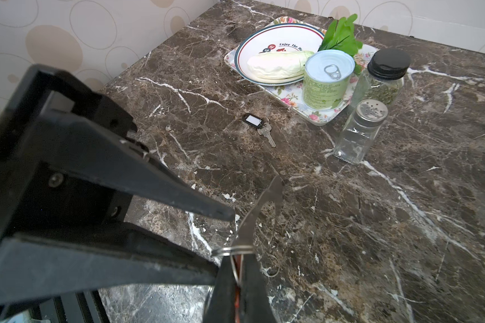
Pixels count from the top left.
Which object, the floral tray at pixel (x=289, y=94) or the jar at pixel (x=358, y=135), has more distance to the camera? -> floral tray
